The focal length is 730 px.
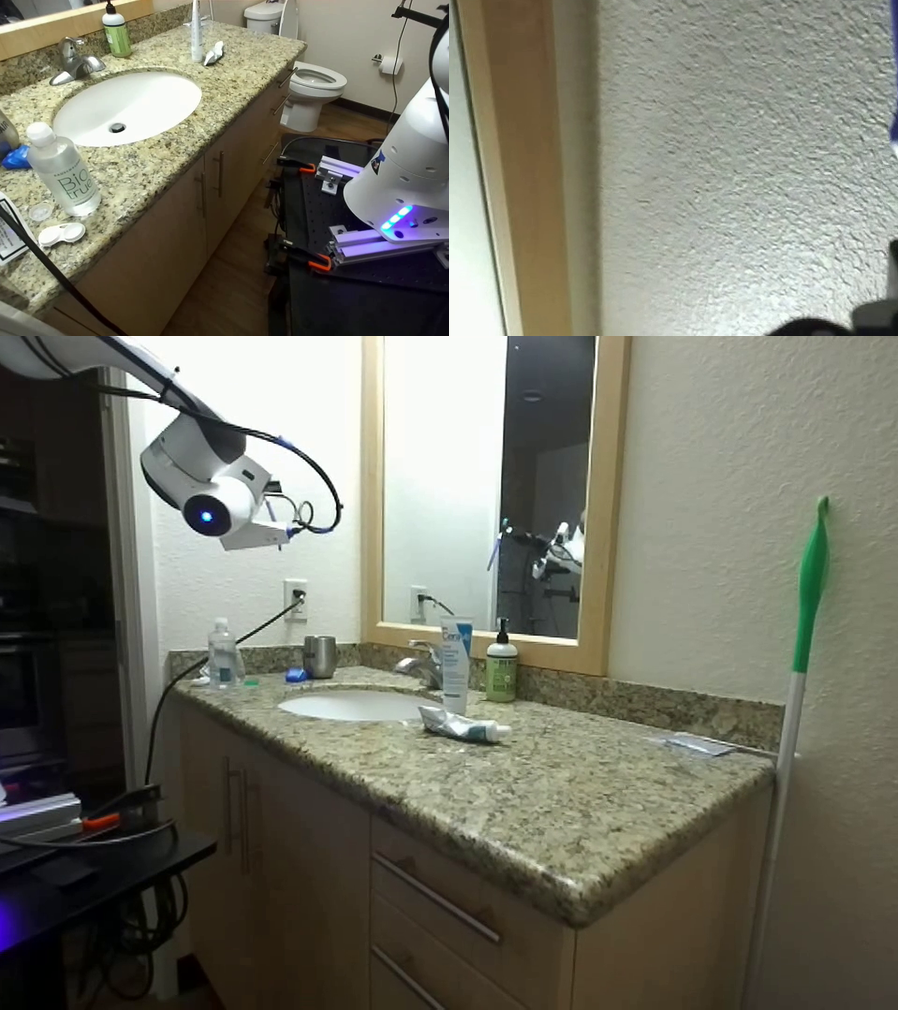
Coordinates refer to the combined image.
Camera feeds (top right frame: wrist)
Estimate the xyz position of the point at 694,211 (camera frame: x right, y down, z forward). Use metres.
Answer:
(0.017, 0.034, 0.579)

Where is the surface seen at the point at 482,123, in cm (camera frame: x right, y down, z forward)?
(-13.4, -3.2, 56.4)

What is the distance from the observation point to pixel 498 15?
517mm

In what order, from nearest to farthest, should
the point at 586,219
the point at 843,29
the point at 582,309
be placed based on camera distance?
the point at 843,29 → the point at 586,219 → the point at 582,309

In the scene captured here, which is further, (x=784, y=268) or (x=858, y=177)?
(x=784, y=268)

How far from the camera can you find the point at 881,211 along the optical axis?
1.403ft

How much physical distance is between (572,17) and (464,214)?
0.445 m

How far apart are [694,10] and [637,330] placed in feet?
1.185

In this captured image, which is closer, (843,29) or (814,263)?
(843,29)

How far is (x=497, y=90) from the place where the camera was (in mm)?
544

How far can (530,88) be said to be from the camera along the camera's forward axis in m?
0.561

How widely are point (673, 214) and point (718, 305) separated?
86 millimetres

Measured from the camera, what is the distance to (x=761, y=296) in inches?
22.00

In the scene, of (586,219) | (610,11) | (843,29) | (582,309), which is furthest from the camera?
(582,309)

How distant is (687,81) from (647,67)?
0.134 ft

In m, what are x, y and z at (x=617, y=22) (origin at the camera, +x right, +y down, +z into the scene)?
(-0.038, -0.106, 0.554)

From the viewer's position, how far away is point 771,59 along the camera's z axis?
1.481 ft

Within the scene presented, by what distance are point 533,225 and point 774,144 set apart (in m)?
0.246

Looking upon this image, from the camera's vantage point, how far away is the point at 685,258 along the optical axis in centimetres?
61.7

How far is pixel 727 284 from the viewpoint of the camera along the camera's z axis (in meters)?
0.588

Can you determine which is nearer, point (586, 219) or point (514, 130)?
point (514, 130)

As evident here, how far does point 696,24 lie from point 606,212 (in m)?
0.243

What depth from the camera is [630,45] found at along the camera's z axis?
1.819ft
